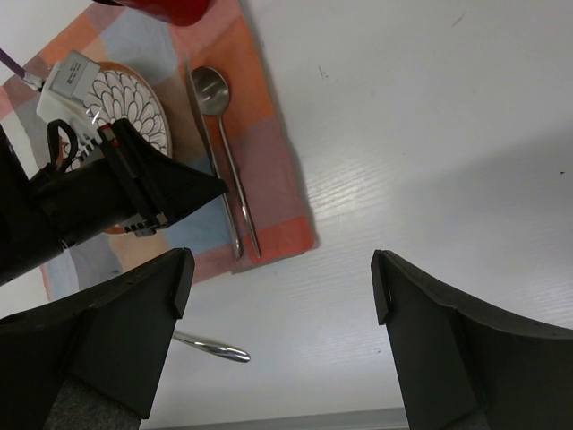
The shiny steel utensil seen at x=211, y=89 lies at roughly 37.8cm from the camera.
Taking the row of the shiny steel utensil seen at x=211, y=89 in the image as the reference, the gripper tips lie below it.
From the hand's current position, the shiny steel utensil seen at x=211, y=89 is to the left.
